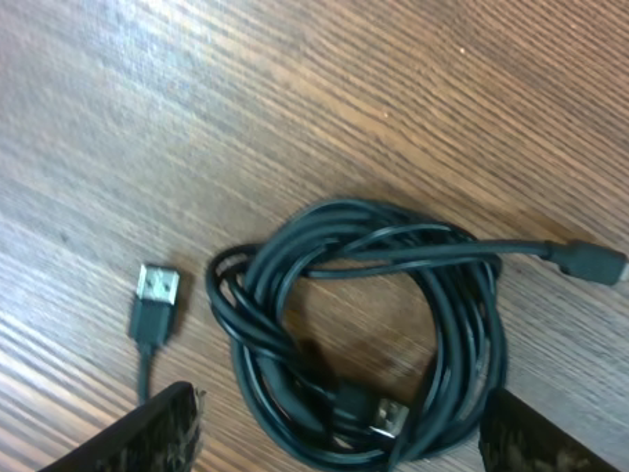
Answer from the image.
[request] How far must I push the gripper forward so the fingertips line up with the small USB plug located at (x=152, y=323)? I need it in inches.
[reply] 2.5
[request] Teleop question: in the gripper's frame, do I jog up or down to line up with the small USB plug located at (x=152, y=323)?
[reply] down
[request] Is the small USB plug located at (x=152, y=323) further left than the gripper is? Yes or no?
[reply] yes
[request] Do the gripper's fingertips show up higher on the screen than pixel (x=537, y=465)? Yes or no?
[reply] yes
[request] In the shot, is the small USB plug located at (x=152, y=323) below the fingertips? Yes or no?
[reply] no
